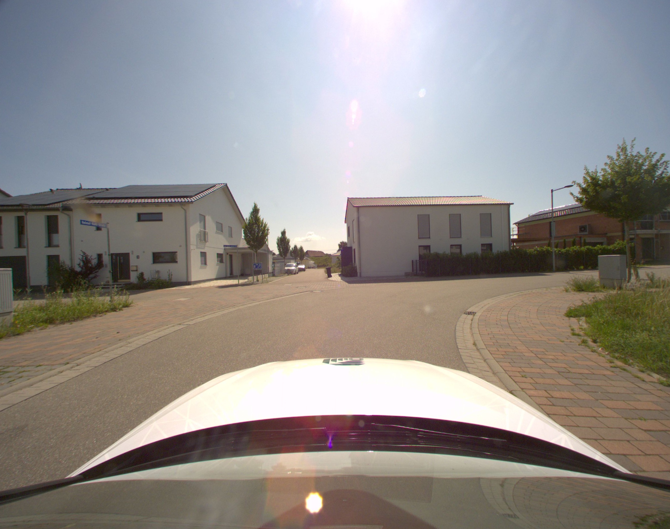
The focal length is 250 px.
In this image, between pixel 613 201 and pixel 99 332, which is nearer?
pixel 99 332

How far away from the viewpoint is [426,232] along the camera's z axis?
2195 cm

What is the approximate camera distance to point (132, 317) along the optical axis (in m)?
7.24

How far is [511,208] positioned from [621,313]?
68.3ft

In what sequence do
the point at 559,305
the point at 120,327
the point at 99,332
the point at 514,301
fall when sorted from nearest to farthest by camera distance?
the point at 99,332 → the point at 120,327 → the point at 559,305 → the point at 514,301

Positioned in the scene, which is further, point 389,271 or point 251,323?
point 389,271

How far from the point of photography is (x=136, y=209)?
18.4 metres

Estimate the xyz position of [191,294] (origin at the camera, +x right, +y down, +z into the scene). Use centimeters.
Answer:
(-748, 158, 1266)

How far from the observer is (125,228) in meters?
18.4

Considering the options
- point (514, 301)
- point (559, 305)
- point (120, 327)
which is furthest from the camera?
point (514, 301)

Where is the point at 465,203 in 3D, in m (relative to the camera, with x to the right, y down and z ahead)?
(10.96, -5.10, 21.89)

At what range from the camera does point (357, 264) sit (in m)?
21.9

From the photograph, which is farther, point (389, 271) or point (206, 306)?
point (389, 271)

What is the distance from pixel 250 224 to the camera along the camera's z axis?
20698 mm

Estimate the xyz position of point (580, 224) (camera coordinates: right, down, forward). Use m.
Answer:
(28.29, -4.50, 29.43)

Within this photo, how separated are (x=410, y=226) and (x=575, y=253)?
13.5 m

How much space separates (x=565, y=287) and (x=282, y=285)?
15087 mm

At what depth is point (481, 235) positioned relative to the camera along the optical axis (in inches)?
876

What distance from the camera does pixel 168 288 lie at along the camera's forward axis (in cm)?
1658

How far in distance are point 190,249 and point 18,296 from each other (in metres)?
13.3

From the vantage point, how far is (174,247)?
18.6 meters

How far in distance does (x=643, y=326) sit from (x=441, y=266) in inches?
607

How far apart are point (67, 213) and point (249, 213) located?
41.1 ft
